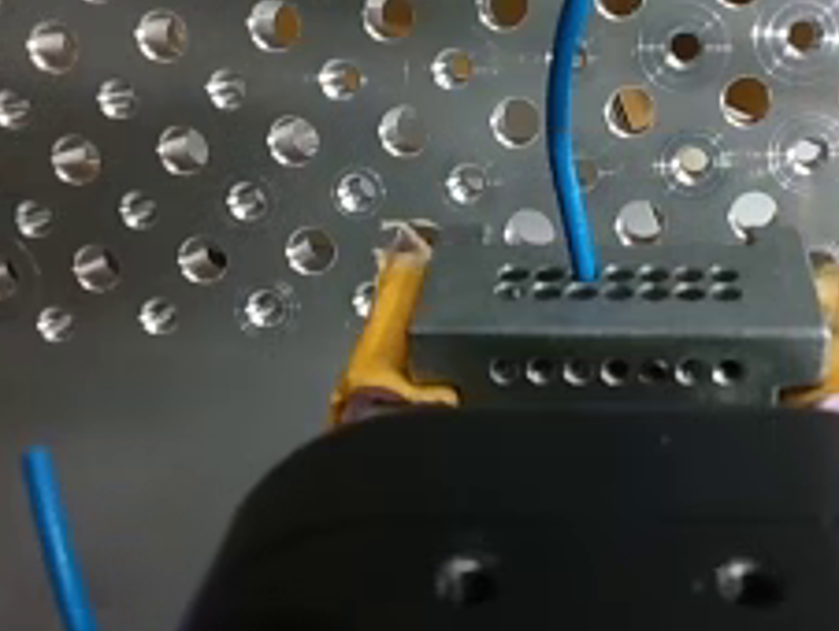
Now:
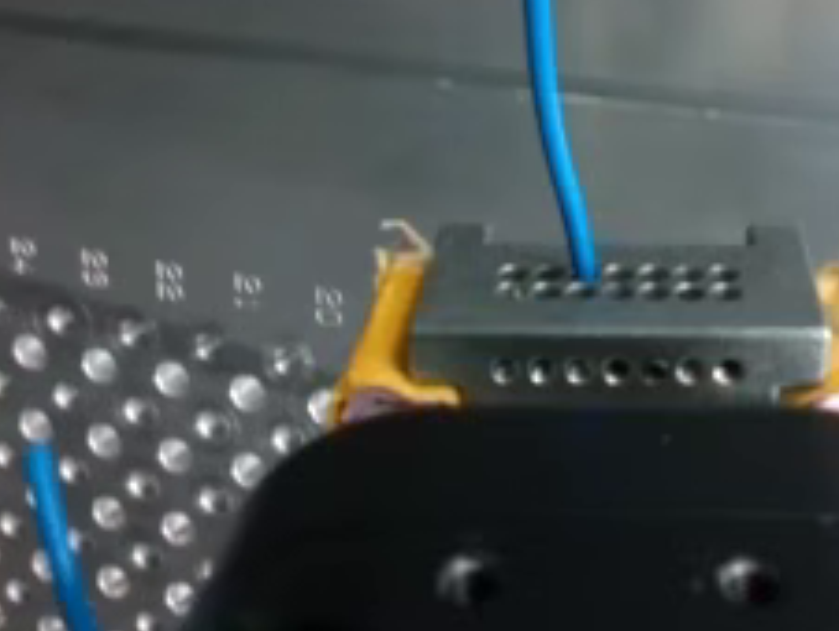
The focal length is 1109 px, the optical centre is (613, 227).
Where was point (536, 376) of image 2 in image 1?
moved
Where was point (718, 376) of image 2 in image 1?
moved
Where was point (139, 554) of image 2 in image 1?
out of view
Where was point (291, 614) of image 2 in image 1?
on the gripper
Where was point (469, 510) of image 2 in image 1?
on the gripper
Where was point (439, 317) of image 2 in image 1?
on the gripper
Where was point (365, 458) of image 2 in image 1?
on the gripper
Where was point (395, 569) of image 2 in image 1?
on the gripper
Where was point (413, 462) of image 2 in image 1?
on the gripper
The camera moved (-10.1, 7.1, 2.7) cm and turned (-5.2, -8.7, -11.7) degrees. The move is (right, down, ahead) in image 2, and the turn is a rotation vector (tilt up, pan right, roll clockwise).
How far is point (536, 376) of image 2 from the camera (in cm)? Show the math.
In image 1: it moved, so can't triangulate
Depth ≈ 11.8 cm
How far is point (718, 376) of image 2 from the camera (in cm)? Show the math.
In image 1: it moved, so can't triangulate
Depth ≈ 11.6 cm
